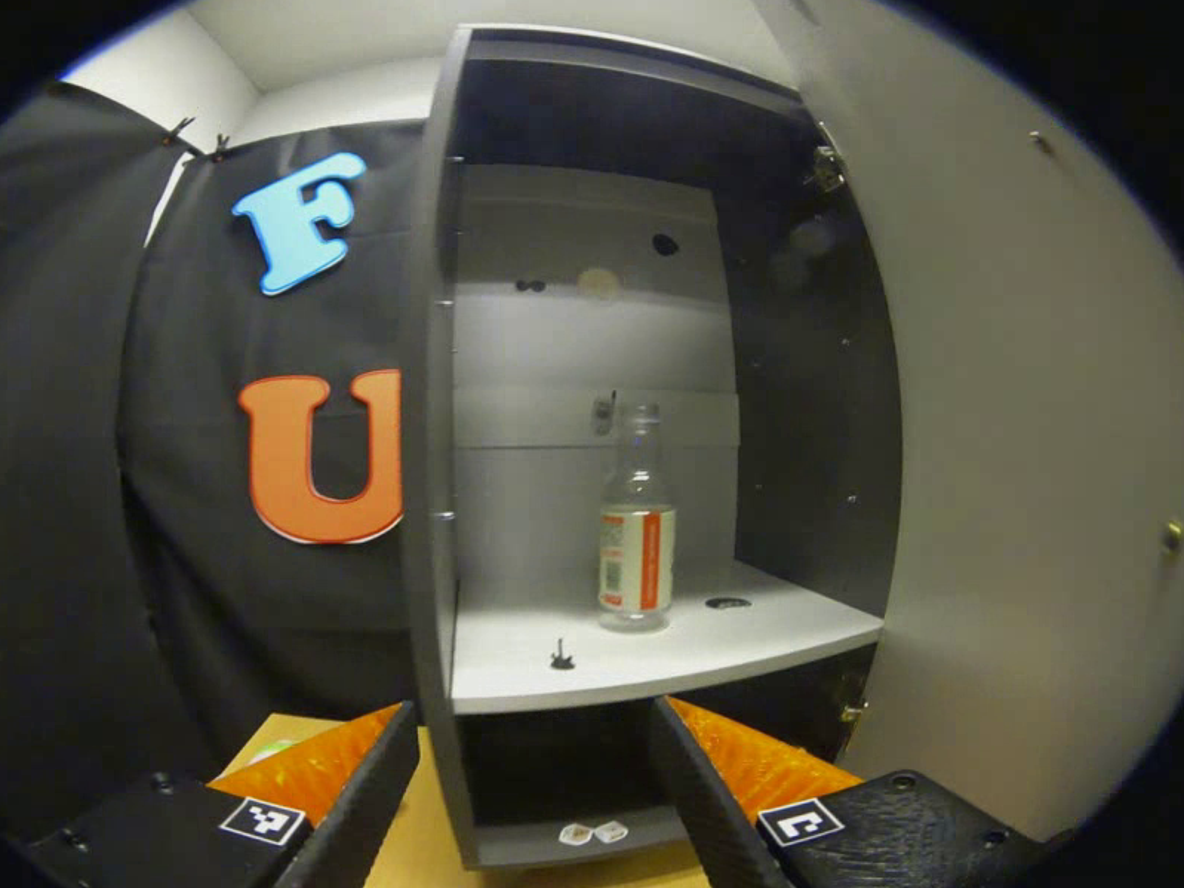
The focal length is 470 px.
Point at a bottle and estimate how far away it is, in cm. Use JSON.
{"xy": [634, 506], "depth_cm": 35.6}
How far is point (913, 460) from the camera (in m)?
0.29
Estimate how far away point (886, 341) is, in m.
0.30
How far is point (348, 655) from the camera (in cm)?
71.0
